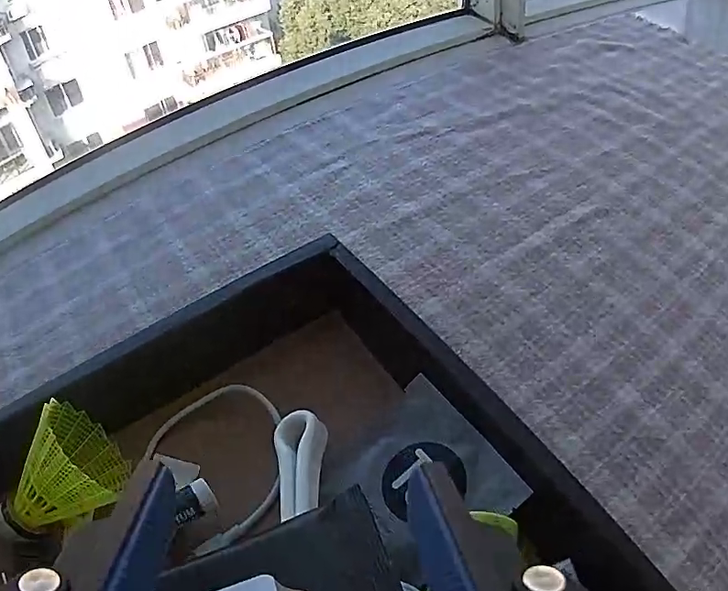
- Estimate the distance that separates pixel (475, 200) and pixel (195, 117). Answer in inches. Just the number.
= 10.7
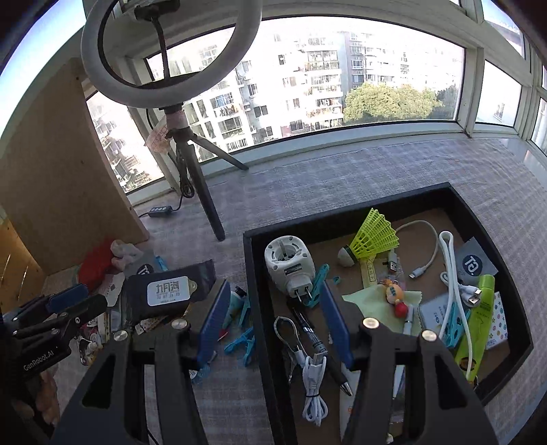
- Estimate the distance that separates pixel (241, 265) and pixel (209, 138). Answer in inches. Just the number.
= 11.9
